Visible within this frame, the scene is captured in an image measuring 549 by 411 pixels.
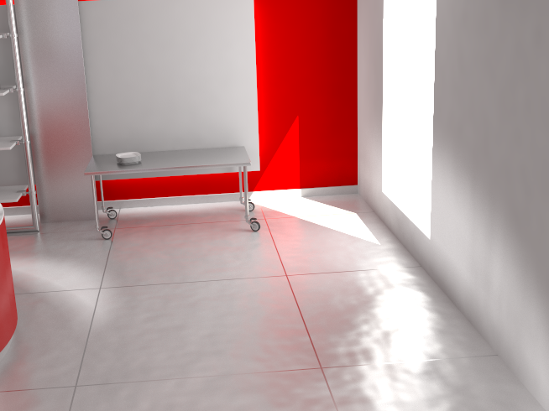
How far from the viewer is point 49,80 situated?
7.14 metres

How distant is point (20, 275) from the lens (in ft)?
20.3

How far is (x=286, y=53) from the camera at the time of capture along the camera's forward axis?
7736 mm

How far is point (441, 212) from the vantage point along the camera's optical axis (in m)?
5.61

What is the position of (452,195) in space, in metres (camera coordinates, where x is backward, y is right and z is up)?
(-5.36, 1.25, 0.07)

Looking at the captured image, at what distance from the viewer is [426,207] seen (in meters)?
6.71

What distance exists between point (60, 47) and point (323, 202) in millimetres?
3130

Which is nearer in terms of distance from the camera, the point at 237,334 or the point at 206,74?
the point at 237,334

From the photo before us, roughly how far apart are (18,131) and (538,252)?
17.1 ft

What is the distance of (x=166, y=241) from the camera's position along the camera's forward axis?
6.91 metres

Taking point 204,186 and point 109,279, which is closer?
point 109,279

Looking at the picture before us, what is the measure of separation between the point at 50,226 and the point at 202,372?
3488 millimetres

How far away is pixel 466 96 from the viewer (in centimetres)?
495

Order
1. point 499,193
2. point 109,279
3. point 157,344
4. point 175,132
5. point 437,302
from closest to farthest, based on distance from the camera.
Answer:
point 499,193 → point 157,344 → point 437,302 → point 109,279 → point 175,132

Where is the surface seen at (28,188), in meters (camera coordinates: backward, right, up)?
(-7.79, -2.63, 0.18)

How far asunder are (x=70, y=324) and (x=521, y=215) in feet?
10.2

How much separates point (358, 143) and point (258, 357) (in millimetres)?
3808

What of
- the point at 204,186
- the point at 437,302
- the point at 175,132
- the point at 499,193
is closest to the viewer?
the point at 499,193

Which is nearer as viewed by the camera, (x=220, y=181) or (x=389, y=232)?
(x=389, y=232)

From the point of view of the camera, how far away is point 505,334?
4.62 meters

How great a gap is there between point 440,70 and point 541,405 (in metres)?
2.39

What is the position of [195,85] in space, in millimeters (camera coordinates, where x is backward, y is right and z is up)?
(-7411, -797, 1211)

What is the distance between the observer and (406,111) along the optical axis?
704cm
